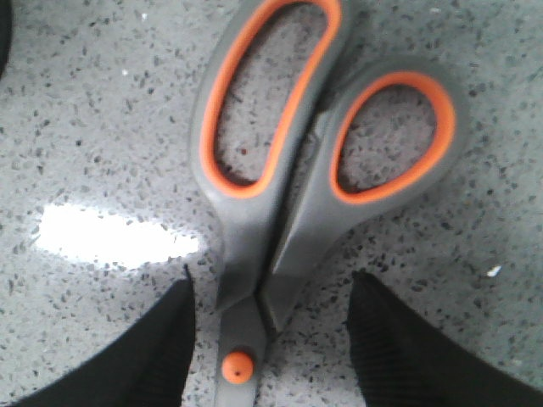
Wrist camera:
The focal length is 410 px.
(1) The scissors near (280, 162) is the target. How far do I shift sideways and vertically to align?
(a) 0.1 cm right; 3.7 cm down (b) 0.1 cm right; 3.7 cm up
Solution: (b) 0.1 cm right; 3.7 cm up
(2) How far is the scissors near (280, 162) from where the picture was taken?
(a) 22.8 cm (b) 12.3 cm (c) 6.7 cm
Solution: (b) 12.3 cm
